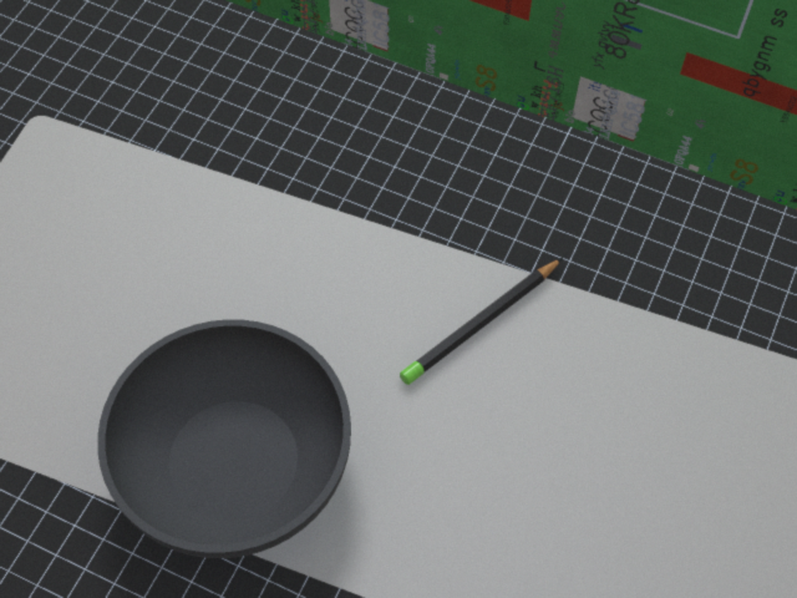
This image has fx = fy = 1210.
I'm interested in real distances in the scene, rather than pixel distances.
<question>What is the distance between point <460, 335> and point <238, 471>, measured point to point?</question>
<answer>~6.6 inches</answer>
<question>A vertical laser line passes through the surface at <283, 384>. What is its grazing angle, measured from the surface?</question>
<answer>~48 deg</answer>
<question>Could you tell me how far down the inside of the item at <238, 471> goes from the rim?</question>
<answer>~1.8 inches</answer>
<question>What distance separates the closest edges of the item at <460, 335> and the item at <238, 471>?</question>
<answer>~2.1 inches</answer>
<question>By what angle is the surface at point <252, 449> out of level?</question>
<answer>~0 deg</answer>
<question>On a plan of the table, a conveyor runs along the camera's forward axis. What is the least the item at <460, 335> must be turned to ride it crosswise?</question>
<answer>~40 deg</answer>
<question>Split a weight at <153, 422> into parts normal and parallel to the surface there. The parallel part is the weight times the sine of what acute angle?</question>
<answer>~40 deg</answer>
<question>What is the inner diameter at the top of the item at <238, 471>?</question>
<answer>~5.5 inches</answer>
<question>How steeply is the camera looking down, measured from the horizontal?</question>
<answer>~60 deg</answer>
